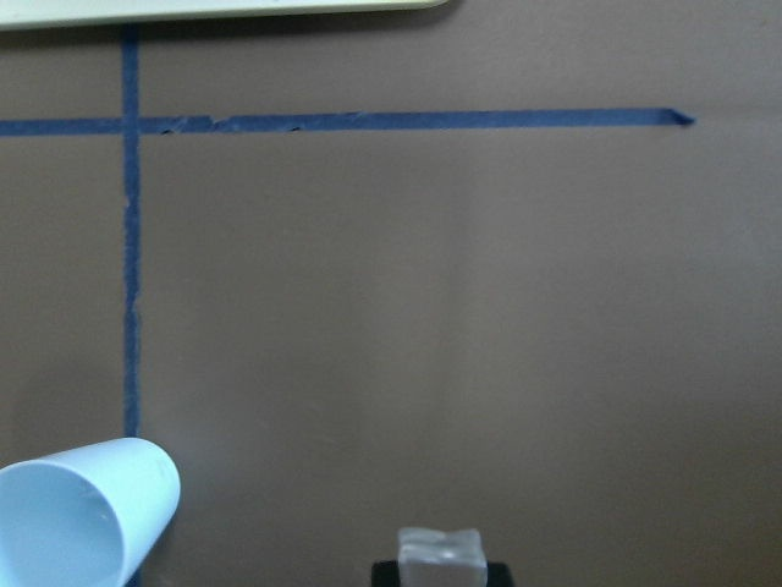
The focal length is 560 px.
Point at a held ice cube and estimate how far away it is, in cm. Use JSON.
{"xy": [440, 557], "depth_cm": 15.8}
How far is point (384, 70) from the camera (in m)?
0.323
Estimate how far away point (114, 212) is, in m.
0.330
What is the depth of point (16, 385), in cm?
33.3
